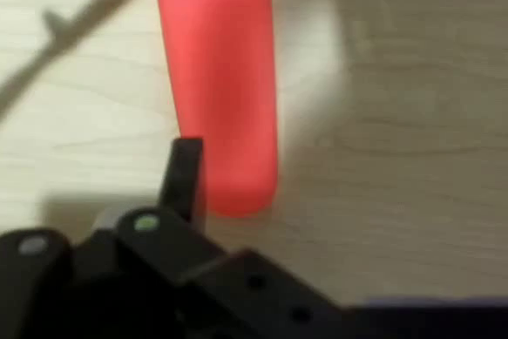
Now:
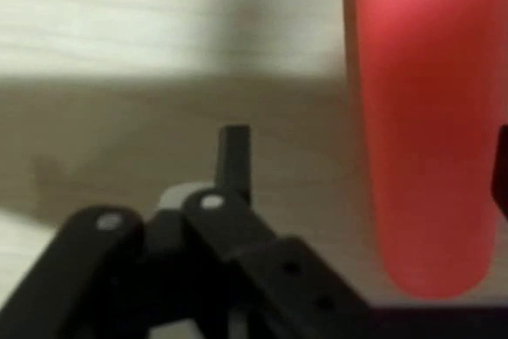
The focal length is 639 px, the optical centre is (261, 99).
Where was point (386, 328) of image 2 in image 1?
on the gripper
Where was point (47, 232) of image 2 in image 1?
out of view
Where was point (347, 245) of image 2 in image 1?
hidden
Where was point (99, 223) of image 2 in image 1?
on the gripper
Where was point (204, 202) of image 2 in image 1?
on the gripper
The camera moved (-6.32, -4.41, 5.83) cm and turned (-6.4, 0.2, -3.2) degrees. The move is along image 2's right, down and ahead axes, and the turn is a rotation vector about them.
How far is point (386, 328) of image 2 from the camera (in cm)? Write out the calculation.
Same point in image 1: it moves with the camera, so can't triangulate
Depth ≈ 8.1 cm
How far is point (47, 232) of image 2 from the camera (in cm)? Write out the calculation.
Same point in image 1: out of view, so can't triangulate
Depth ≈ 21.4 cm
